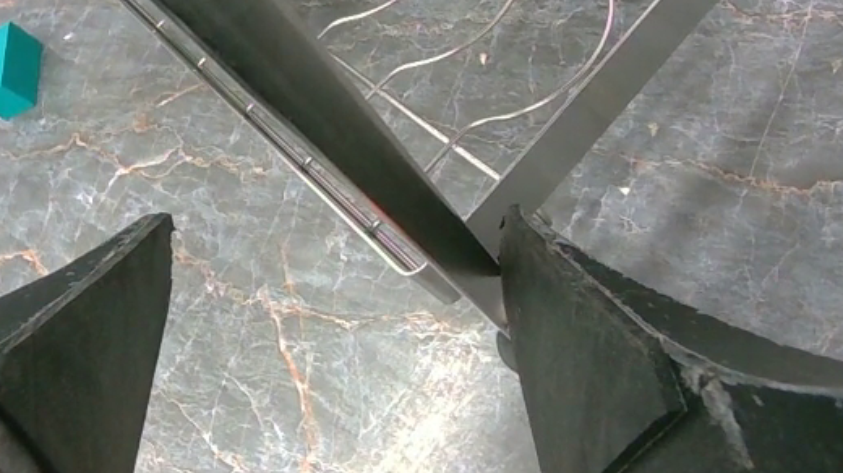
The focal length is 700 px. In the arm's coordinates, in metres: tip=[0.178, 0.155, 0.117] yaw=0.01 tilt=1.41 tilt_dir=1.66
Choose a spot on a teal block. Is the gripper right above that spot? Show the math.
Teal block: at (8, 47)
Spot straight below the gripper: (484, 339)
Offset right in the picture ~ -0.261 m
Offset up in the picture ~ 0.193 m
Picture right, in the arm's axes = (cos(yaw), sin(yaw)) = (cos(0.01), sin(0.01)) = (1.000, 0.010)
Picture up, in the arm's axes = (-sin(yaw), cos(yaw)) = (-0.010, 1.000)
Move = offset right * picture right + offset up * picture up = -0.261 * (1.000, 0.010) + 0.193 * (-0.010, 1.000) = (-0.263, 0.190) m
Target = tip + move = (0.178, 0.155) + (-0.263, 0.190) = (-0.085, 0.345) m
Length of the move = sqrt((-0.263)**2 + 0.190**2) = 0.324 m
Lined up (within 0.02 m)? 0.324 >= 0.02, so no
